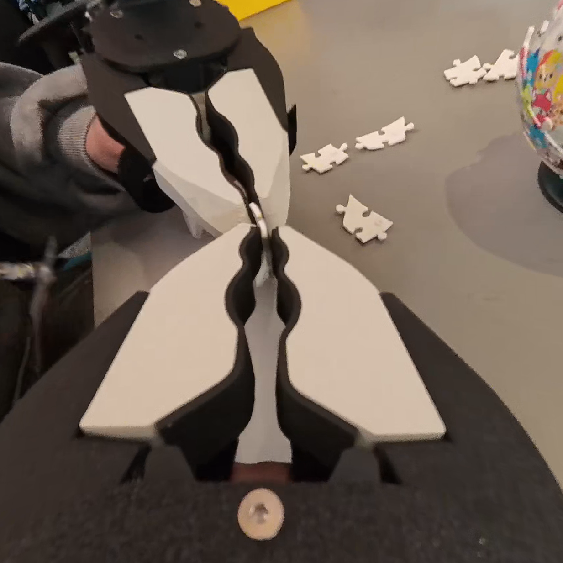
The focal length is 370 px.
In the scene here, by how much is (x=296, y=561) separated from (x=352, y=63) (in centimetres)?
42.3

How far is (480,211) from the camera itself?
0.23 metres

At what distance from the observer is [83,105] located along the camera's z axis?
10.68 inches

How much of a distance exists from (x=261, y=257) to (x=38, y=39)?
118.2 cm

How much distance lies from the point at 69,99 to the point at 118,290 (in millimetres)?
155

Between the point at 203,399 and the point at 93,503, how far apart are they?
23 mm

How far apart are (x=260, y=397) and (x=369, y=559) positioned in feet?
0.52

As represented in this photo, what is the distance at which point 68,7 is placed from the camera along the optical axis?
88.7 cm

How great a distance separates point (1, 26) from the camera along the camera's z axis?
3.316 ft

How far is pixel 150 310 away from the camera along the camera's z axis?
3.43 inches

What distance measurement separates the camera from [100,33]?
165mm

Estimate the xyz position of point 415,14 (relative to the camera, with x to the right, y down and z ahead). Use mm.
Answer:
(144, -290, 388)

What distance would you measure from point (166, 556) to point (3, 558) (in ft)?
0.07

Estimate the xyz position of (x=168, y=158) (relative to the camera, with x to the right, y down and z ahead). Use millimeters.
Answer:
(-47, -52, 148)

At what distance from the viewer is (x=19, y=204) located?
33.7 cm

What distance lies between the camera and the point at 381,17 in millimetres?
412

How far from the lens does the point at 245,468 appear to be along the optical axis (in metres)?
0.17

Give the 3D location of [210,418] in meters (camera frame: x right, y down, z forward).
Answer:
(-0.013, 0.025, 0.068)
